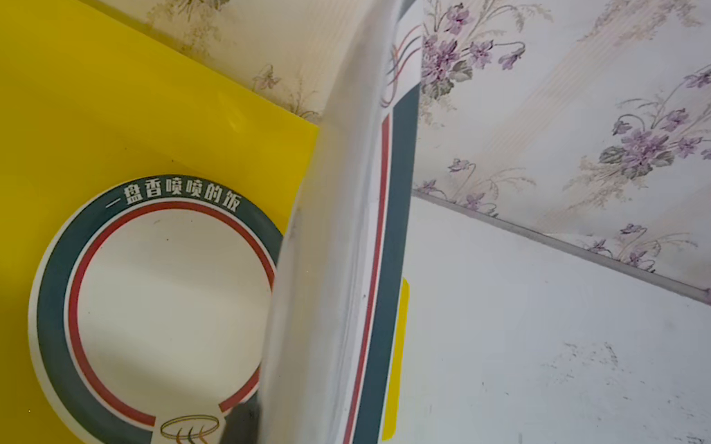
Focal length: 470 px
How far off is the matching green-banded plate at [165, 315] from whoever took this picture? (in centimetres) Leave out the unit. 30.0
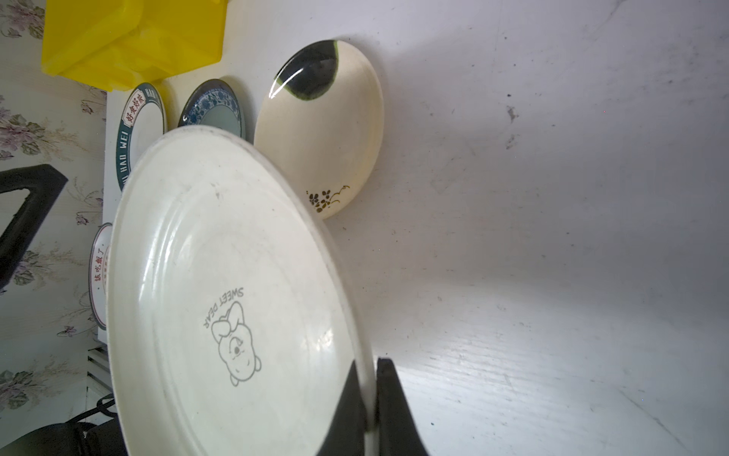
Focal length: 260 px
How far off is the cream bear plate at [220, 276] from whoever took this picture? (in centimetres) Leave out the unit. 14.8
